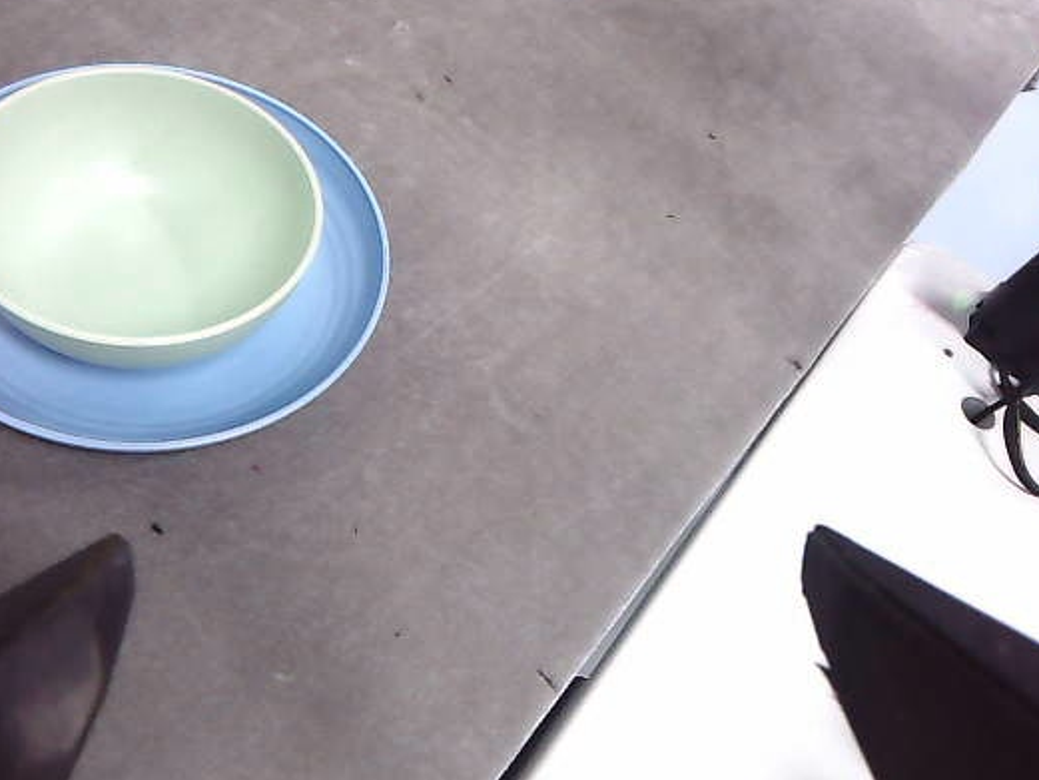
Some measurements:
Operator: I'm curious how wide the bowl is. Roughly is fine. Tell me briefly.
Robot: 0.13 m wide.
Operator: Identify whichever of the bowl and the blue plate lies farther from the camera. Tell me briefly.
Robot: The bowl sits farther back.
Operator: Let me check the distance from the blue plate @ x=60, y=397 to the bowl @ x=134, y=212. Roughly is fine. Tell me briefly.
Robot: Somewhere around 0.10 m.
